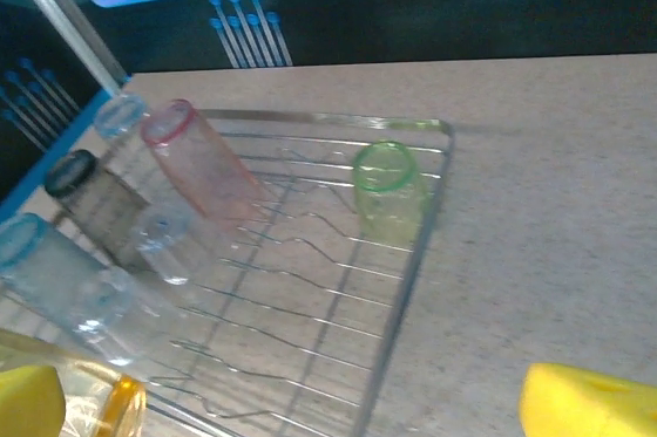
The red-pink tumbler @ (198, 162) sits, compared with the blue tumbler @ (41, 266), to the right in the photo.
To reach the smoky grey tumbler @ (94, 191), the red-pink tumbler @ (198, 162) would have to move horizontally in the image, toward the left.
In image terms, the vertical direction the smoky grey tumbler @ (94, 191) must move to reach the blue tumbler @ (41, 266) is down.
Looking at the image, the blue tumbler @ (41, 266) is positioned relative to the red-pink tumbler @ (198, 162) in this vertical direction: down.
